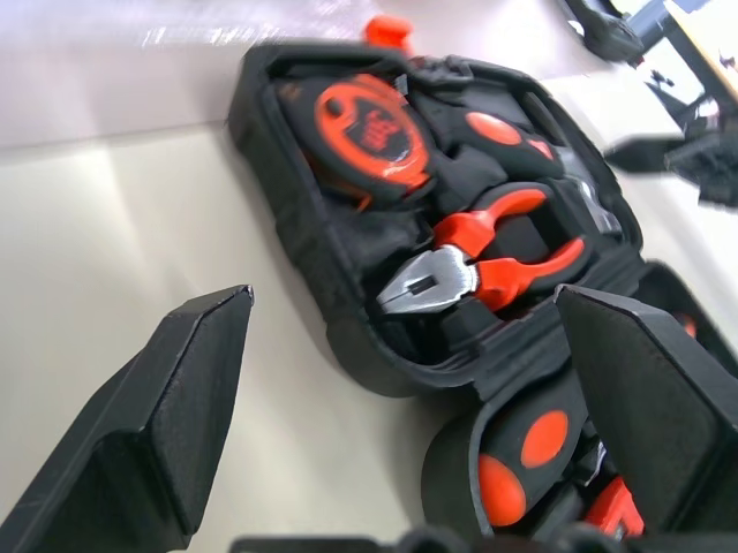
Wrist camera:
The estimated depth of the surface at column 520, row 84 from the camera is 0.297 meters.
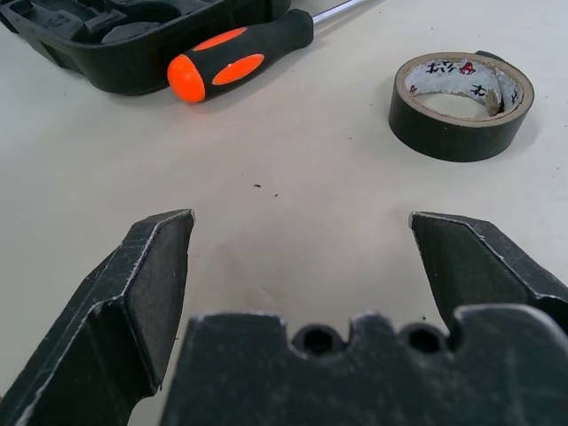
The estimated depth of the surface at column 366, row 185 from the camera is 0.145 meters.
